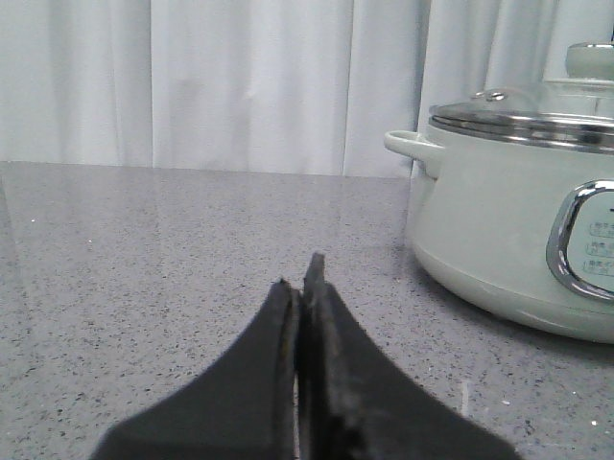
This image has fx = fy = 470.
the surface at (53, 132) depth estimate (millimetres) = 772
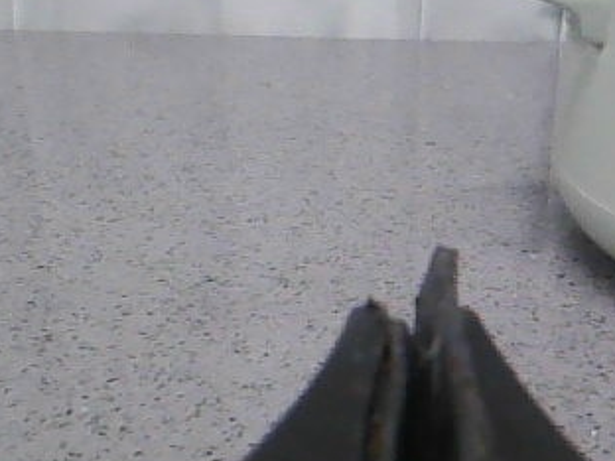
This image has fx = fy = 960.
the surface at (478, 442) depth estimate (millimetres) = 81
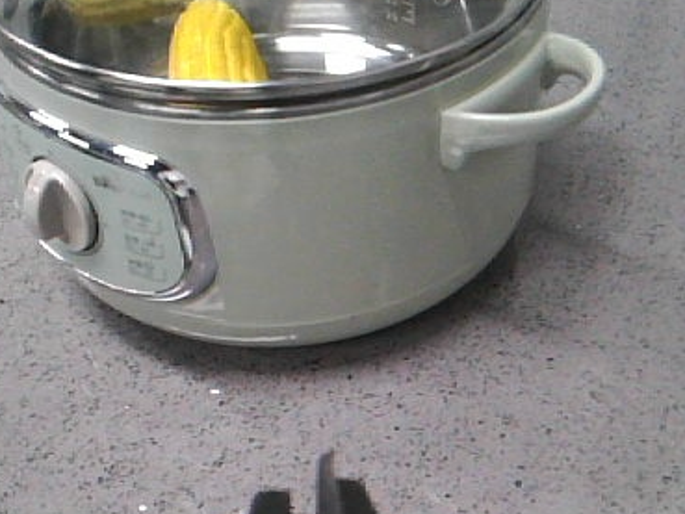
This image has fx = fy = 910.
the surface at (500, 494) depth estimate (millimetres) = 354
